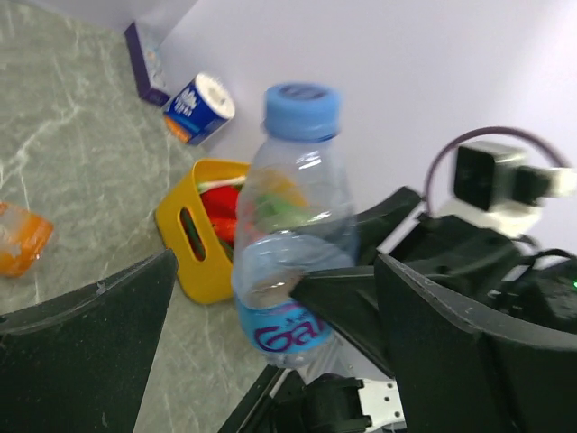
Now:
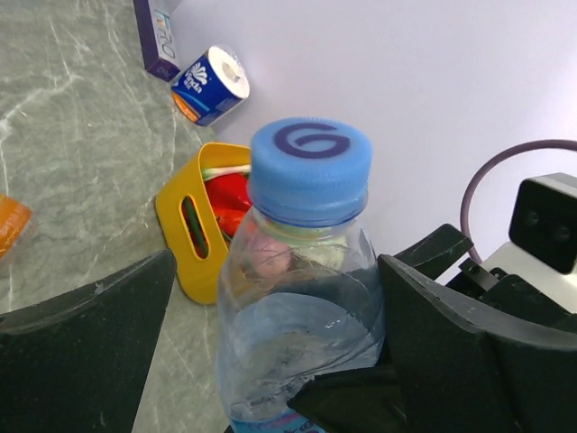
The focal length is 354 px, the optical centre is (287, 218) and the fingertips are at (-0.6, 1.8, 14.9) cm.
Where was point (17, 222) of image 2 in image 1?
[43, 233]
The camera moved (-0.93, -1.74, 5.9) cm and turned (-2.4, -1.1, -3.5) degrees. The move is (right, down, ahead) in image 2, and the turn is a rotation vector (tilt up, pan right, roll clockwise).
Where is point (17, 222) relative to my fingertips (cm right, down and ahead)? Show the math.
Match in image 1: (43, 233)
Lens distortion: small
Without the rotation = (43, 233) rotated by (2.4, 1.1, 3.5) degrees = (53, 204)
Parallax in x = 53 - 17 = 36 px
Pixels from centre = 53 - 287 = -234 px
Depth = (focal length × move right - pixels from centre × move ahead) / parallax = (354 × (-0.93) - (-234) × 5.9) / 36 = (-329.22 - (-1380.6)) / 36 = 1051.38 / 36 = 29.2 cm
Right of the camera ≈ -22.6 cm
Down from the camera ≈ 0.3 cm
From the fingertips = (right, down, depth) - fingertips = (-22.6, 0.3, 29.2) - (-0.6, 1.8, 14.9) = (-22.0, -1.5, 14.3) cm
Between the fingers? no
